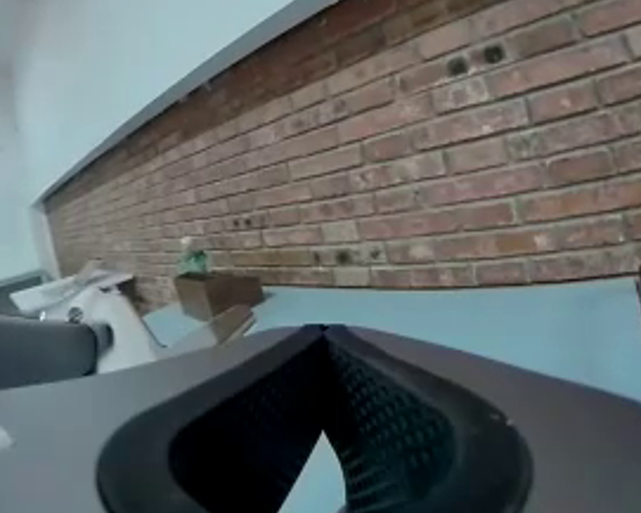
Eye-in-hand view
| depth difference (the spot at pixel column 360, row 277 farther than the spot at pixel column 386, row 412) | 81.1 centimetres. |
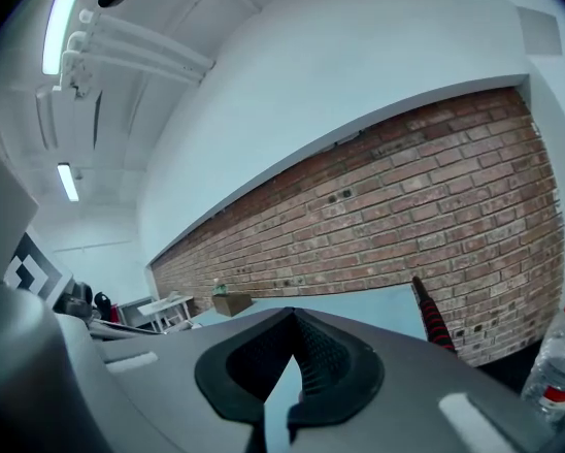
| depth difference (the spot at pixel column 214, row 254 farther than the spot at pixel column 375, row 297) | 75.0 centimetres. |
